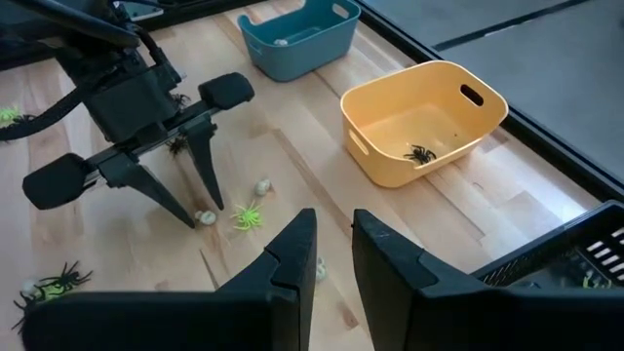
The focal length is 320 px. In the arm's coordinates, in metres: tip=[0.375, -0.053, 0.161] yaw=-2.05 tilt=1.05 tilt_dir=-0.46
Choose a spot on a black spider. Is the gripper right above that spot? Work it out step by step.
Black spider: at (420, 154)
Spot straight below the gripper: (333, 336)
Gap right in the picture ≈ 0.101 m
Gap up in the picture ≈ 0.176 m
Picture right, in the arm's axes = (cos(yaw), sin(yaw)) = (cos(-2.05), sin(-2.05)) = (-0.461, -0.887)
Picture up, in the arm's axes = (-sin(yaw), cos(yaw)) = (0.887, -0.461)
Move = gap right · picture right + gap up · picture up = 0.101 · (-0.461, -0.887) + 0.176 · (0.887, -0.461) = (0.110, -0.171) m
New position = tip + move = (0.375, -0.053) + (0.110, -0.171) = (0.485, -0.224) m
Distance to move = √(0.110² + (-0.171)²) = 0.203 m
Lined up (within 0.02 m)? 0.203 ≥ 0.02, so no
